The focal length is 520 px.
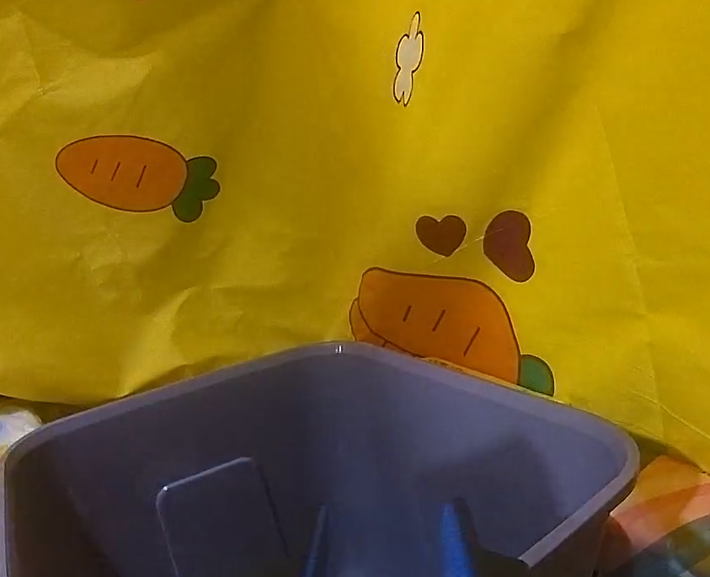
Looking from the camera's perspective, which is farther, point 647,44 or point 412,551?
point 412,551

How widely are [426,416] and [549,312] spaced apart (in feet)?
0.406

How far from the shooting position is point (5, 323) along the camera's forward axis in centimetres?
41.7

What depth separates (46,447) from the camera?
23.8 centimetres

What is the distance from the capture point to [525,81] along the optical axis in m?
0.285

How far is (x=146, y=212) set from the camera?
49.0 centimetres

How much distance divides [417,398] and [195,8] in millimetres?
420

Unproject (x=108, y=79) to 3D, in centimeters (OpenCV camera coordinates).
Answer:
(-23.7, -21.4, 44.0)

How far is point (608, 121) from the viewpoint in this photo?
25.9cm

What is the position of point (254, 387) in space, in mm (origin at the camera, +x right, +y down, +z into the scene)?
(-63, 60, 315)

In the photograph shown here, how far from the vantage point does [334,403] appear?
0.332 meters

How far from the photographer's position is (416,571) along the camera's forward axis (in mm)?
302

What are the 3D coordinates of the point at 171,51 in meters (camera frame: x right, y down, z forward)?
(-0.177, -0.239, 0.452)

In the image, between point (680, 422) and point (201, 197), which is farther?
point (201, 197)

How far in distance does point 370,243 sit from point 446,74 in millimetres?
156

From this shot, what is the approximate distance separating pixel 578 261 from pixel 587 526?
205mm

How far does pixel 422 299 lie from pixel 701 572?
0.910ft

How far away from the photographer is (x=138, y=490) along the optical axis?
0.272m

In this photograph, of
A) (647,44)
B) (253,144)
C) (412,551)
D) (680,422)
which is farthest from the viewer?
(253,144)

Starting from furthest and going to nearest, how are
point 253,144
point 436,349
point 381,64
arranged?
point 253,144, point 436,349, point 381,64

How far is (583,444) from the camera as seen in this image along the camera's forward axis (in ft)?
0.641

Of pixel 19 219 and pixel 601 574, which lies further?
pixel 19 219

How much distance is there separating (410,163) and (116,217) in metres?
0.298
